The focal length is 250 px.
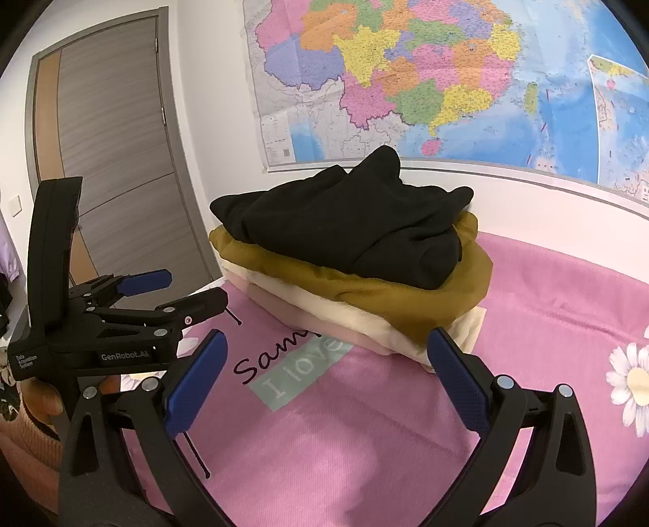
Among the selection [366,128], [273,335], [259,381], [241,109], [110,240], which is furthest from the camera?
[110,240]

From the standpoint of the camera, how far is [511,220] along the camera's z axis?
0.290 metres

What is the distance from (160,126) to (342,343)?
1317 millimetres

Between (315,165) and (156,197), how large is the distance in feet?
3.222

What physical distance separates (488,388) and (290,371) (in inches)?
8.80

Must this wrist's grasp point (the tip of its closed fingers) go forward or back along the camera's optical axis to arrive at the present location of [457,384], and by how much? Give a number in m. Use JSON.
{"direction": "back", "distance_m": 0.052}

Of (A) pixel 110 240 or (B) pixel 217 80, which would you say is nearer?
(B) pixel 217 80

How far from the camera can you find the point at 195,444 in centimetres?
17.9

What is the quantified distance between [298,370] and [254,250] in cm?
16.3

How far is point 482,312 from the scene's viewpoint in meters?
0.232

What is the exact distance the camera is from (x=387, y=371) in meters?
0.229

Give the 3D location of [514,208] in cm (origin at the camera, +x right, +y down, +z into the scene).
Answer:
(27.6, -8.6, 27.8)

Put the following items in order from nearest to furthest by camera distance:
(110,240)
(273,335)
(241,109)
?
(273,335)
(241,109)
(110,240)

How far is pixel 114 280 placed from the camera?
11.8 cm

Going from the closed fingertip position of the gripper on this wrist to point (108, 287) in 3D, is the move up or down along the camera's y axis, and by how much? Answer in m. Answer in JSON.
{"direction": "up", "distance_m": 0.024}

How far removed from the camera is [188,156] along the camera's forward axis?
3.485 feet

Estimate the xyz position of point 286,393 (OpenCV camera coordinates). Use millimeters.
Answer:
(-37, 128, 229)

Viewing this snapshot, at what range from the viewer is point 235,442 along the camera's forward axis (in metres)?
0.183

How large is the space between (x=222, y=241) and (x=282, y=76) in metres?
0.417

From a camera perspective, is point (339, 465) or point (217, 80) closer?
point (339, 465)

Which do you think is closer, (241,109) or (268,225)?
(268,225)

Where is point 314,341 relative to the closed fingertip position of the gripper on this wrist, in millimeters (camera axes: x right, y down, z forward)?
(-12, 49, 154)

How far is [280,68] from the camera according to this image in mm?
448

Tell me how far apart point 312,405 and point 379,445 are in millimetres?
75

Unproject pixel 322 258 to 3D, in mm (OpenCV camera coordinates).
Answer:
(-1, -9, 242)

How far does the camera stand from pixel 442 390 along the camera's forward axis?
0.194 metres

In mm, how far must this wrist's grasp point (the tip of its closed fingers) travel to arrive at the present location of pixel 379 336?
114
